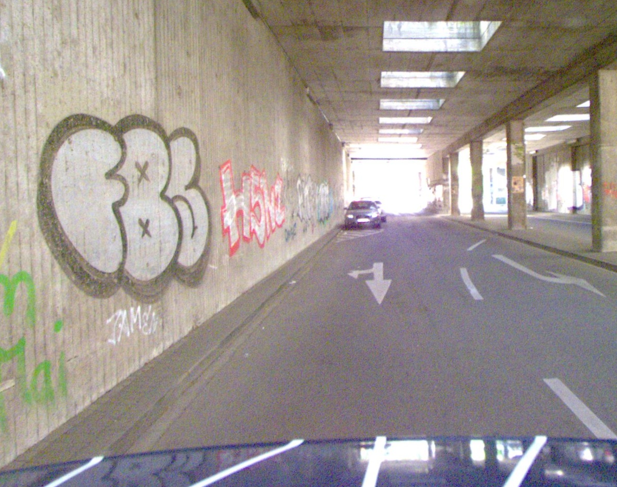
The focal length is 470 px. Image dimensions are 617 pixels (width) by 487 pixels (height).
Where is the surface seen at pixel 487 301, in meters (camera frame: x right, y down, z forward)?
(2.81, 0.89, 7.08)

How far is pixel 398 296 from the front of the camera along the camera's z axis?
25.7 feet

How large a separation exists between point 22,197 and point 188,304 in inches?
105

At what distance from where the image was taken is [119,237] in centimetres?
421

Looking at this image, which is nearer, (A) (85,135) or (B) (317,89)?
(A) (85,135)

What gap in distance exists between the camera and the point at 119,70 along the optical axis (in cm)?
412

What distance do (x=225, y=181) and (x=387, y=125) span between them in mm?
16236

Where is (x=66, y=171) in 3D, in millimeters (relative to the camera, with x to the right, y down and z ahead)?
(-1626, -513, 3542)

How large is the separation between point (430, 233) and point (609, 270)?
10789mm

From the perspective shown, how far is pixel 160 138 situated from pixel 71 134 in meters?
1.35

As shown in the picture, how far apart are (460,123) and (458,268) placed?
12537mm

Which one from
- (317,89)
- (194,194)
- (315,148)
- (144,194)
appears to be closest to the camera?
(144,194)

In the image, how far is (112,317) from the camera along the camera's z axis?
13.5 feet

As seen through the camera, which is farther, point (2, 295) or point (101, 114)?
point (101, 114)

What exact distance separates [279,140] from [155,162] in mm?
5989

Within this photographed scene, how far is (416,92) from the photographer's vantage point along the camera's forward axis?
14.1 metres

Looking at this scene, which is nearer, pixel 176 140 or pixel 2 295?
pixel 2 295

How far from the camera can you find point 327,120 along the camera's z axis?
20.3m

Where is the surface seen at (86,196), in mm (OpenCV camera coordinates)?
(-1577, -358, 3754)

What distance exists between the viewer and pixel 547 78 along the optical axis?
39.0 ft

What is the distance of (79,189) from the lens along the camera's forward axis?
3661mm

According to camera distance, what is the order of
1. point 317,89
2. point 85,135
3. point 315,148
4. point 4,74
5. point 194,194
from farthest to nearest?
point 315,148 → point 317,89 → point 194,194 → point 85,135 → point 4,74

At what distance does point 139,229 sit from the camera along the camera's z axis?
4525mm
